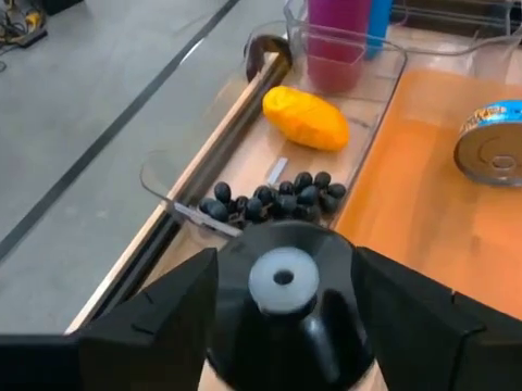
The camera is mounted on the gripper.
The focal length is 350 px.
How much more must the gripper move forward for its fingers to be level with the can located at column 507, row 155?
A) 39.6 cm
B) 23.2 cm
B

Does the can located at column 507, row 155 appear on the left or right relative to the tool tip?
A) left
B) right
B

